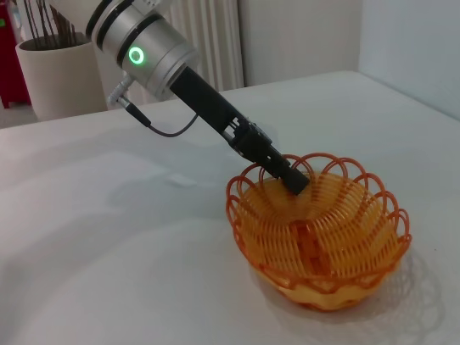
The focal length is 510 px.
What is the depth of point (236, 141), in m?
0.394
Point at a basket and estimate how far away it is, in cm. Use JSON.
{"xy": [325, 245], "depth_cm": 40.4}
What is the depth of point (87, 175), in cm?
55.2
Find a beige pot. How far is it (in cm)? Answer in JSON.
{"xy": [61, 76], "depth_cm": 192.6}
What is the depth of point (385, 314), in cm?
33.9
